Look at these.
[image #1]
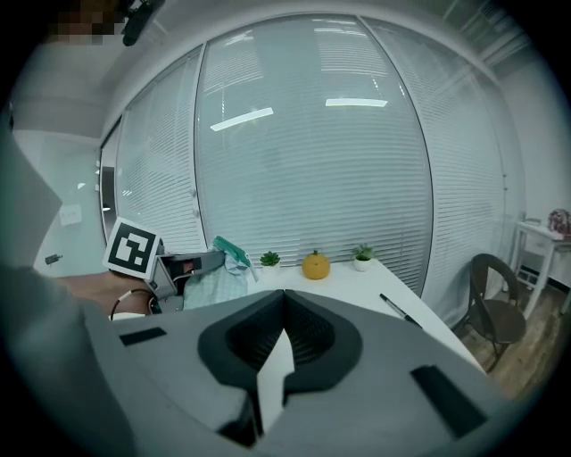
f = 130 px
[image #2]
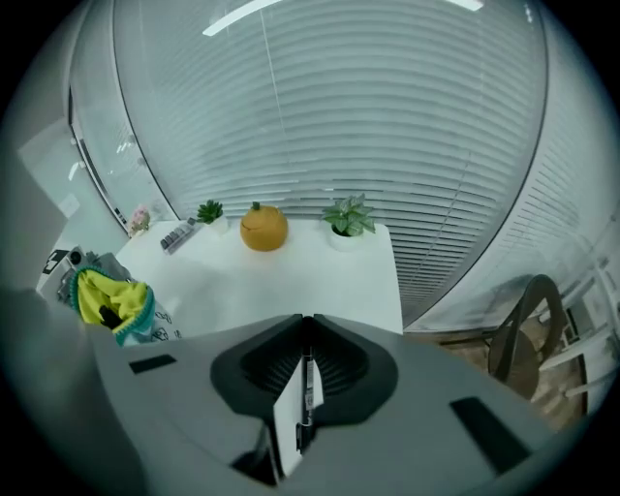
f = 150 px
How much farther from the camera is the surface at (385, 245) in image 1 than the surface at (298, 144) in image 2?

10.0 inches.

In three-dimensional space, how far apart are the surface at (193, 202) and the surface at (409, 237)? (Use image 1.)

Around 39.7 inches.

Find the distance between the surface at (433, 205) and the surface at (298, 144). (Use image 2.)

Around 12.5 inches.

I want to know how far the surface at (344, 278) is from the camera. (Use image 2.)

Around 8.8 inches.

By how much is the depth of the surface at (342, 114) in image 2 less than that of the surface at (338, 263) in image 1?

12.1 inches.

